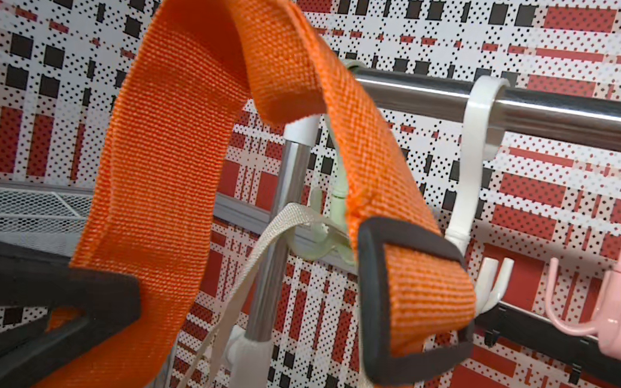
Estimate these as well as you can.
<question>From where this photo was taken, how far away is the spot at (607, 86)? (Unit: centimeters)</question>
<answer>Around 36.1 centimeters.</answer>
<question>how far away is the spot at (235, 0) from the camera in this shot
(Unit: centimeters)</question>
<answer>Around 12.1 centimeters.</answer>
<question>For this image, determine the depth of the spot at (141, 345). (Unit: centimeters)</question>
<answer>Around 16.9 centimeters.</answer>
<question>For this image, determine the depth of the spot at (306, 220). (Unit: centimeters)</question>
<answer>Around 26.6 centimeters.</answer>
<question>Depth of the spot at (196, 203) from the viewer? (Unit: centimeters)</question>
<answer>Around 16.9 centimeters.</answer>
<question>Quick one: depth of the spot at (287, 9)? (Unit: centimeters)</question>
<answer>Around 10.4 centimeters.</answer>
<question>Let me know the depth of the spot at (241, 23). (Unit: centimeters)</question>
<answer>Around 12.5 centimeters.</answer>
